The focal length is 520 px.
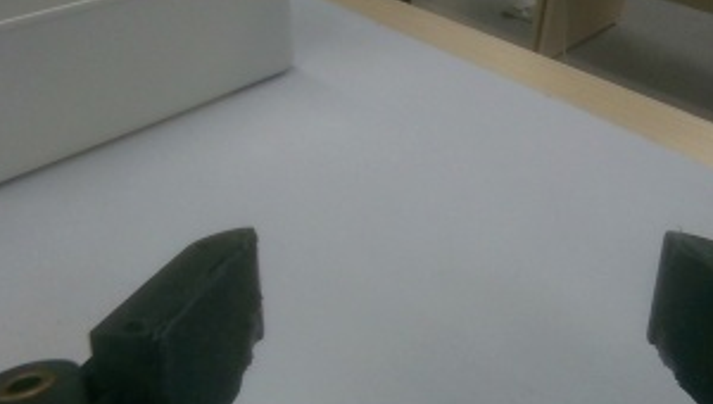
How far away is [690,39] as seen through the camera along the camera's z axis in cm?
197.5

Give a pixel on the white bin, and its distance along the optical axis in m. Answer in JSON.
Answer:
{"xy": [93, 79], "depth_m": 0.345}

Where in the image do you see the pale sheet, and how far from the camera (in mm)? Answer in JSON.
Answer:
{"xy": [440, 222], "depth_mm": 301}

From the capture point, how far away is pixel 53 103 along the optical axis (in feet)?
1.105

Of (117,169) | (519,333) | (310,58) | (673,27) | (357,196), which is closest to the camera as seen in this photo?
(519,333)

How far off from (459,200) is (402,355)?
11.5 centimetres

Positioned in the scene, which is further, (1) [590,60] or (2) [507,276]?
(1) [590,60]

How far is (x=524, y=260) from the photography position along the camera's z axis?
274 mm

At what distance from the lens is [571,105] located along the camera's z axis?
1.281 feet

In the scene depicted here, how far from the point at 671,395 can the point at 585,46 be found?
202.1cm

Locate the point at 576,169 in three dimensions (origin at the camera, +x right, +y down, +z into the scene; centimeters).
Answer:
(14.7, -2.1, 33.2)

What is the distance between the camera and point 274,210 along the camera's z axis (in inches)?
12.51

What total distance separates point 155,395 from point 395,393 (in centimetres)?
17.1

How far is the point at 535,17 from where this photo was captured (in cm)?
176.0

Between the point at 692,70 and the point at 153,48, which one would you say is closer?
the point at 153,48

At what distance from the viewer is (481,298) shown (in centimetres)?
25.6

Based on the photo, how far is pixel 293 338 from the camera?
0.247 meters

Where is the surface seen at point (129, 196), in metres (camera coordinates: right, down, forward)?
(-0.139, -0.003, 0.333)

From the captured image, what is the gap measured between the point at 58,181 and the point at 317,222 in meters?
0.173
